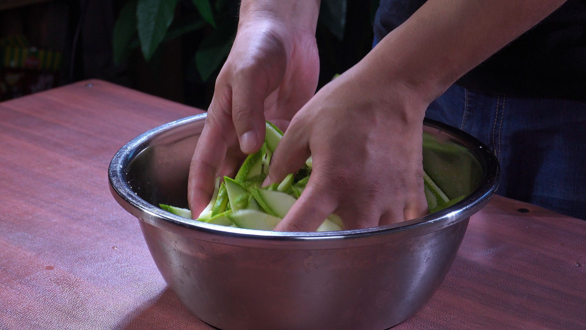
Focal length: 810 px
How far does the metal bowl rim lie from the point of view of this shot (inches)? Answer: 22.5
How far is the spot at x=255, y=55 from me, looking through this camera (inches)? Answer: 30.0
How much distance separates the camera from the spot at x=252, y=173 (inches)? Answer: 30.3
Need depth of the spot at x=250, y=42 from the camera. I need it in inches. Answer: 30.8
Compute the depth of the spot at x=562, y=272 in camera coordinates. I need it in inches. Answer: 29.2
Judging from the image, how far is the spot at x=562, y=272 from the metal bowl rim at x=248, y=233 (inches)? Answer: 12.9
